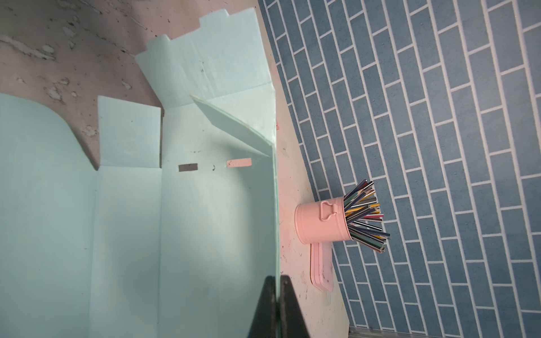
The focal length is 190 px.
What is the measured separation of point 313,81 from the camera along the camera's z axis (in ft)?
1.886

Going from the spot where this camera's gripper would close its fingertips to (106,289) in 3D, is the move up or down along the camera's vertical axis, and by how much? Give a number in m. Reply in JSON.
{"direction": "down", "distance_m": 0.019}

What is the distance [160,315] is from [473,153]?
65.3 cm

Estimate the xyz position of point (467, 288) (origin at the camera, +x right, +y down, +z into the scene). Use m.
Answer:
(0.515, 0.279, 0.509)

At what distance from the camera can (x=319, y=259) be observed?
18.33 inches

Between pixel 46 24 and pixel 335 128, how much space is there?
0.557m

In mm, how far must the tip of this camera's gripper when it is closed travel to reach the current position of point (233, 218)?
47

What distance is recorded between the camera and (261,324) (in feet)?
0.214

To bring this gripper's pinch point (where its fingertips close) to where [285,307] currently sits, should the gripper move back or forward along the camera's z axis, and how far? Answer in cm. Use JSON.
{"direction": "back", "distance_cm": 2.2}

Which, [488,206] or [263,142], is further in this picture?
[488,206]

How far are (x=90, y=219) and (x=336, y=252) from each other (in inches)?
25.72

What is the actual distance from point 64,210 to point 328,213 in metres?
0.388

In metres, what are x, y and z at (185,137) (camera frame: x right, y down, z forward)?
(-0.068, -0.028, 0.144)

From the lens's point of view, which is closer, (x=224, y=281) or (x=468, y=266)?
(x=224, y=281)

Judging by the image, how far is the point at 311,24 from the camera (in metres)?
0.547

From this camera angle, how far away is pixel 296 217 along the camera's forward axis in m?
0.451

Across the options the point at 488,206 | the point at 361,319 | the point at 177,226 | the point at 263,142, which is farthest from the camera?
the point at 361,319

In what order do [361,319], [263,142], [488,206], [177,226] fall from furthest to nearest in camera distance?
[361,319]
[488,206]
[177,226]
[263,142]

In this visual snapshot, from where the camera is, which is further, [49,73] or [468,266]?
[468,266]

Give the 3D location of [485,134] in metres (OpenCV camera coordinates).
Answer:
(0.483, -0.092, 0.437)

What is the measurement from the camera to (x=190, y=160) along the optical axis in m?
0.141

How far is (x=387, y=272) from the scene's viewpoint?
591 millimetres

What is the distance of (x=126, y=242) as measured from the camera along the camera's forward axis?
135 millimetres

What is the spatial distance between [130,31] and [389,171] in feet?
1.946

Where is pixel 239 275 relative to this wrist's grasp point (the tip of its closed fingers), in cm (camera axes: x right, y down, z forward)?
(-2.1, 0.7, 2.4)

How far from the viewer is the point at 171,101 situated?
0.148 meters

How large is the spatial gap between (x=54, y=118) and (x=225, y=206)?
141 mm
